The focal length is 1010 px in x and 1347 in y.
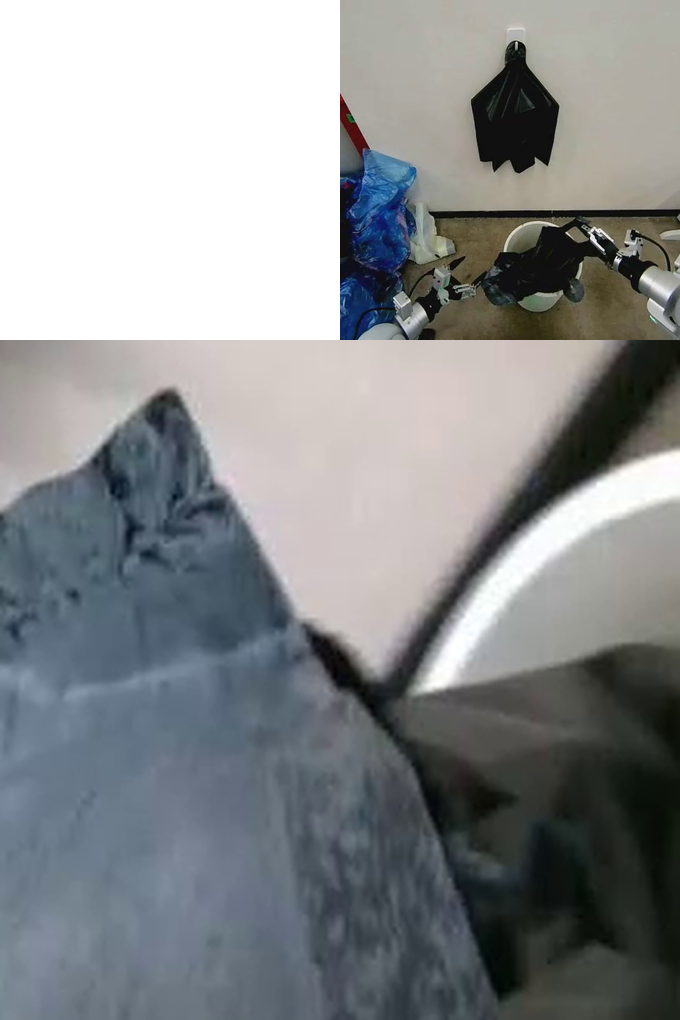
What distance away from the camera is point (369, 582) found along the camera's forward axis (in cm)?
69.4

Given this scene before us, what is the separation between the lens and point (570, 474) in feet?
2.150

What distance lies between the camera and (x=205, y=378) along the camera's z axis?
0.550m

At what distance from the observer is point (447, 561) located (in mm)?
697

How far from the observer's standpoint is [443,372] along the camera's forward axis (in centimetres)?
59.1

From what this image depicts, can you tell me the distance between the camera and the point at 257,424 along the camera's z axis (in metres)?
0.582

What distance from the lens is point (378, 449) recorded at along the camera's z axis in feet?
2.023
